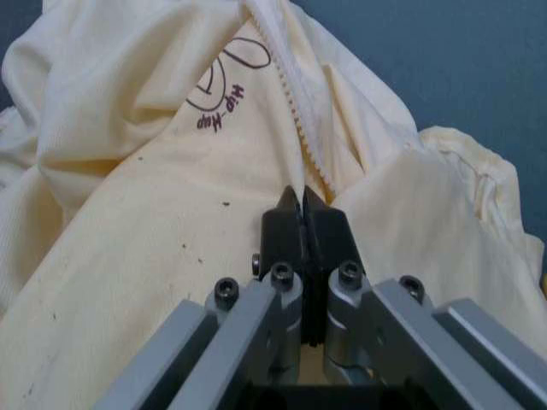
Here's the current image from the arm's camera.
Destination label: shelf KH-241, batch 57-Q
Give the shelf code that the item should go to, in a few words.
Shelf KH-241
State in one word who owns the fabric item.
Unknown
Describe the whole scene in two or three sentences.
A rumpled cream fabric item with a zipper and a printed drawing with lettering lies on a dark blue-grey surface. A gripper with black fingertips and grey metal linkages reaches in from the bottom of the view. A few small dark specks are scattered on the fabric.
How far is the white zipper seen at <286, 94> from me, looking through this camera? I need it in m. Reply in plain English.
Maybe 0.148 metres.
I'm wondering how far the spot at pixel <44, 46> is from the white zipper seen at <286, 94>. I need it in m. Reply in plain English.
Roughly 0.139 metres.
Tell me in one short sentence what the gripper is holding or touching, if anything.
The gripper's black fingertips are at the cream fabric, next to the zipper.
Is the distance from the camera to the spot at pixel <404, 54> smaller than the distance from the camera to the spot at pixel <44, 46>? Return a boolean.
False
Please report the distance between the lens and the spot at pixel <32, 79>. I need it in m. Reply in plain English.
Roughly 0.155 metres from the viewpoint.
